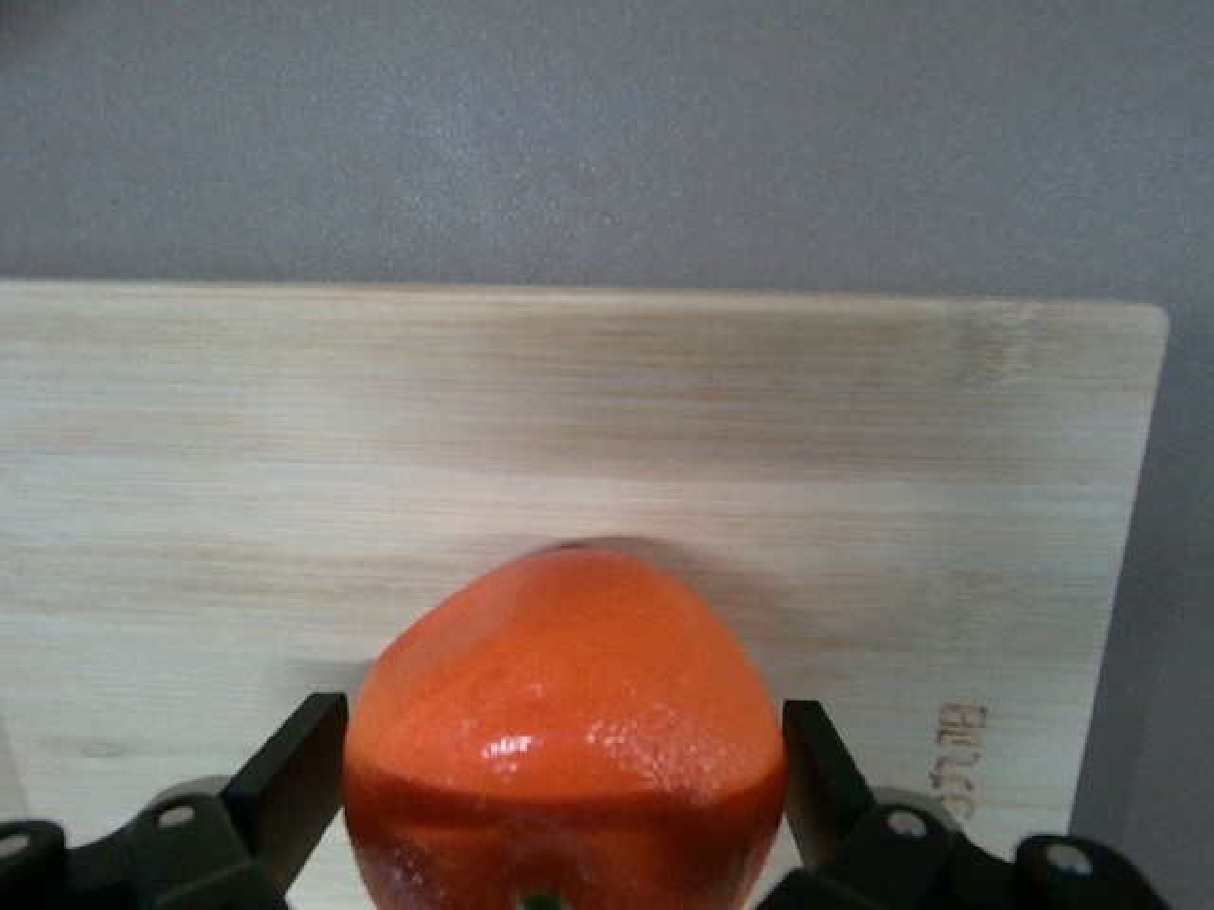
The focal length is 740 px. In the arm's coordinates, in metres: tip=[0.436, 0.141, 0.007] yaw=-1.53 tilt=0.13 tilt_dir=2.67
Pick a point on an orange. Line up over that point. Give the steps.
Orange: pixel (566, 730)
Going straight down, the gripper lands at: (567, 739)
Error right in the image ≈ 0.007 m
Error up in the image ≈ 0.034 m
Image right, in the arm's axes = (cos(yaw), sin(yaw)) = (cos(-1.53), sin(-1.53)) = (0.041, -0.999)
Image up, in the arm's axes = (-sin(yaw), cos(yaw)) = (0.999, 0.041)
Move = error right · image right + error up · image up = 0.007 · (0.041, -0.999) + 0.034 · (0.999, 0.041) = (0.034, -0.006) m
Target = tip + move = (0.436, 0.141) + (0.034, -0.006) = (0.470, 0.135) m
Distance to move = √(0.034² + (-0.006)²) = 0.035 m
Lined up before the move (within 0.02 m)? 0.035 ≥ 0.02, so no
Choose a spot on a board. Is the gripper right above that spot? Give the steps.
Board: pixel (570, 418)
Going straight down, the gripper lands at: (567, 739)
Error right in the image ≈ 0.003 m
Error up in the image ≈ 0.073 m
Image right, in the arm's axes = (cos(yaw), sin(yaw)) = (cos(-1.53), sin(-1.53)) = (0.041, -0.999)
Image up, in the arm's axes = (-sin(yaw), cos(yaw)) = (0.999, 0.041)
Move = error right · image right + error up · image up = 0.003 · (0.041, -0.999) + 0.073 · (0.999, 0.041) = (0.073, 0.000) m
Target = tip + move = (0.436, 0.141) + (0.073, 0.000) = (0.509, 0.141) m
Distance to move = √(0.073² + 0.000²) = 0.073 m
Lined up (within 0.02 m)? 0.073 ≥ 0.02, so no
